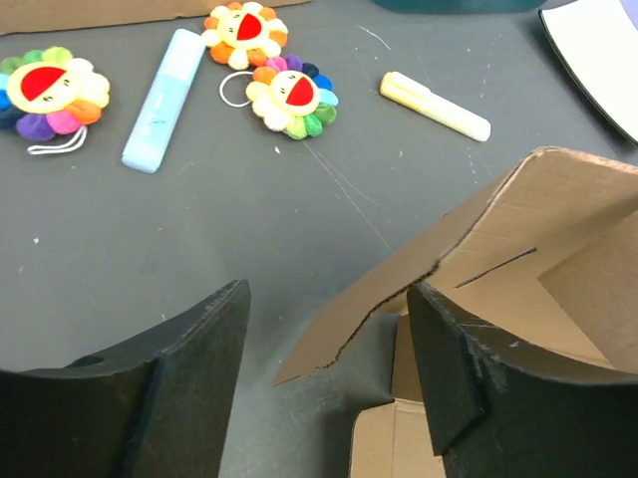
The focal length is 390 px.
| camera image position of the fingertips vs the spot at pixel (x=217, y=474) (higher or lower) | higher |
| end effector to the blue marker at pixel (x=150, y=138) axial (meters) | 0.134 |
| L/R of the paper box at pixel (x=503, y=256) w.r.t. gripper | right |
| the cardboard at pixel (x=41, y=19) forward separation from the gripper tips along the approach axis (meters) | 0.198 |
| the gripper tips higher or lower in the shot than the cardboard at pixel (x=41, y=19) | lower |
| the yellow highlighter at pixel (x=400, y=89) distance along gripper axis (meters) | 0.252 |
